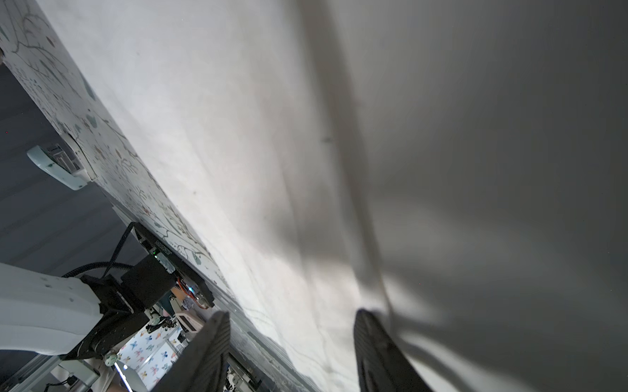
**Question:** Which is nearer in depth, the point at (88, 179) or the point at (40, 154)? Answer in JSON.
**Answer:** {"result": "point at (40, 154)"}

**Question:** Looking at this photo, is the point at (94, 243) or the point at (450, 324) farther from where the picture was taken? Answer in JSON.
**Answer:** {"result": "point at (94, 243)"}

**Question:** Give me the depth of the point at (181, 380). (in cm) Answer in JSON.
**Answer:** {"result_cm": 6.0}

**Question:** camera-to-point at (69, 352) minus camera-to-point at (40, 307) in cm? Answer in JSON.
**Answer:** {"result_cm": 4.8}

